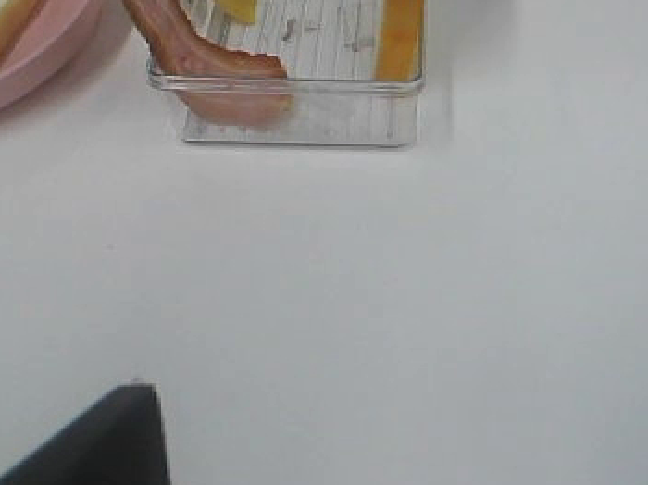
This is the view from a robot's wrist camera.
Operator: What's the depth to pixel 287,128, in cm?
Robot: 47.0 cm.
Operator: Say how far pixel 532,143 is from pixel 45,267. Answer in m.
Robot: 0.241 m.
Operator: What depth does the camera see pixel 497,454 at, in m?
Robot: 0.366 m.
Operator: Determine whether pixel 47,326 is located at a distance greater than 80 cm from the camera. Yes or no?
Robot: No.
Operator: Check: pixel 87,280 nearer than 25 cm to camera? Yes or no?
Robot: No.
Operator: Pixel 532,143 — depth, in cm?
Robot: 46.5 cm.
